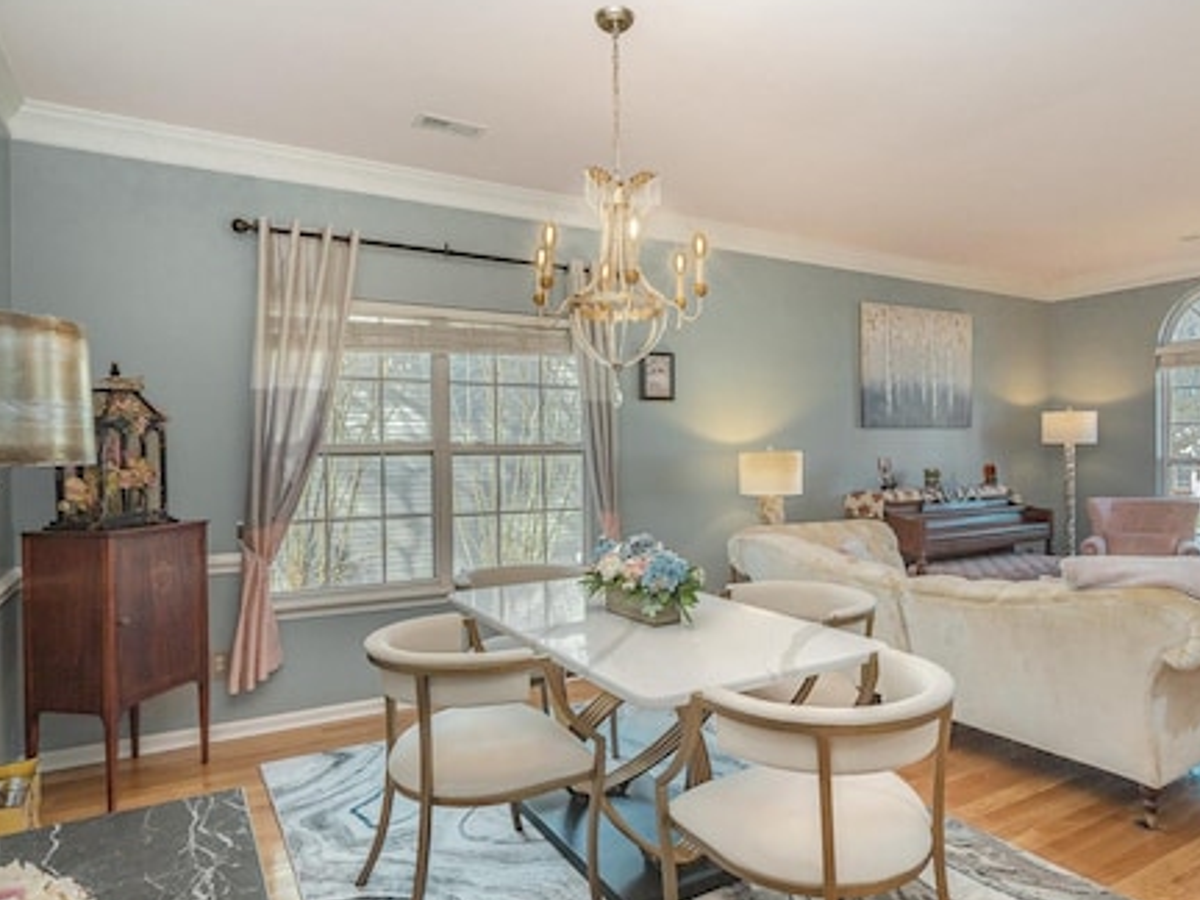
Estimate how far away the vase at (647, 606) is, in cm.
264.1
